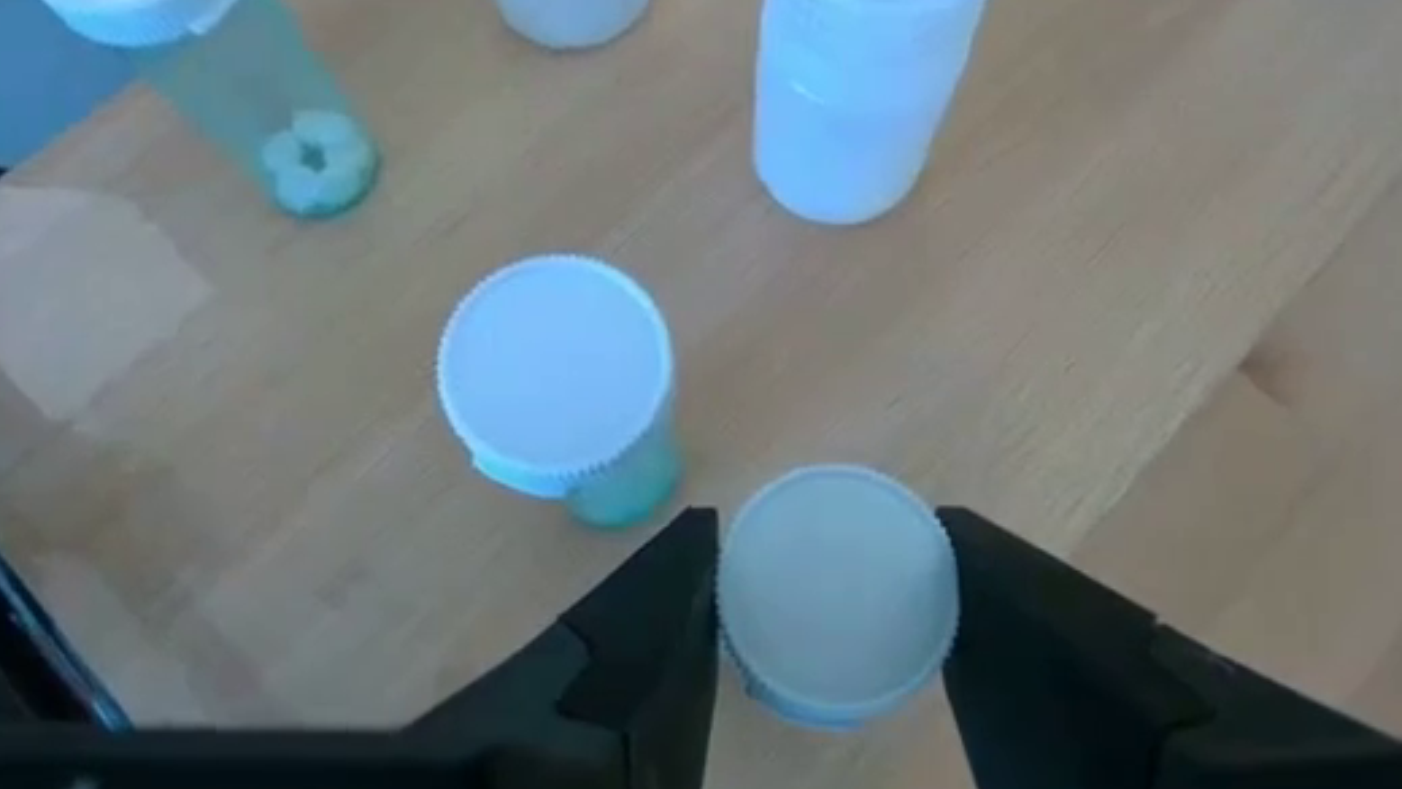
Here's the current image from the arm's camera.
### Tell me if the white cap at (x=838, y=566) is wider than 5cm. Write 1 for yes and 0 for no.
0

